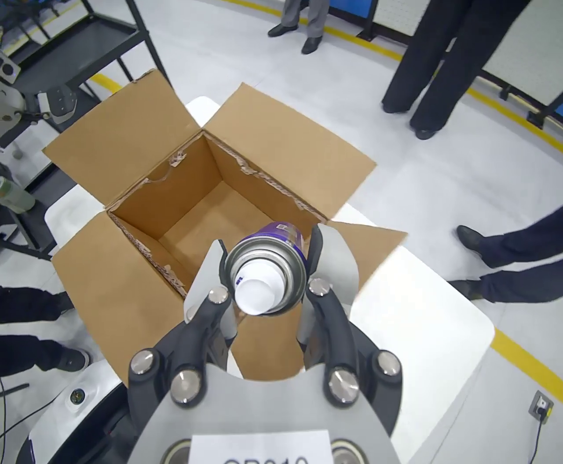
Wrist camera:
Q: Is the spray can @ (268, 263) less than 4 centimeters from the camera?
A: No
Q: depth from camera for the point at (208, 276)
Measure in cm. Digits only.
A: 9.9
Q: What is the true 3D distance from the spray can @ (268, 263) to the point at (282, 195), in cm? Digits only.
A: 28.4
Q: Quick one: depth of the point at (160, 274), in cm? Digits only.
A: 31.1
